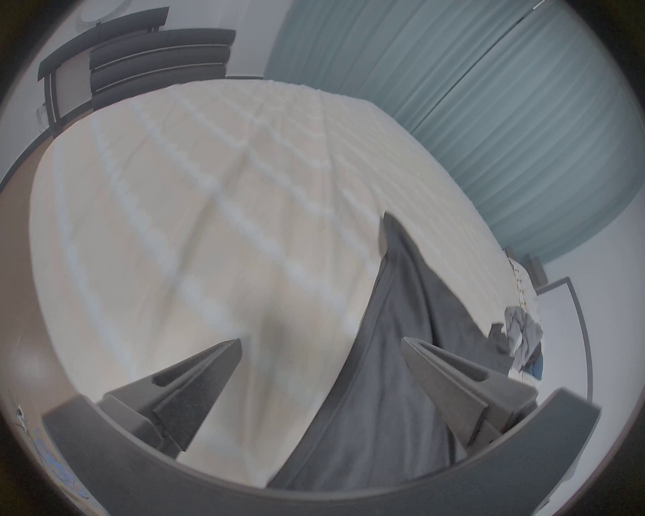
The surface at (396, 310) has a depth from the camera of 7.0 inches.
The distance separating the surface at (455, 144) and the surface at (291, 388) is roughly 61.7 inches.
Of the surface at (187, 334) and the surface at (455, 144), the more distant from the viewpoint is the surface at (455, 144).
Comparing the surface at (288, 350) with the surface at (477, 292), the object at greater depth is the surface at (477, 292).
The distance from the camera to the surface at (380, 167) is 13.6 inches.
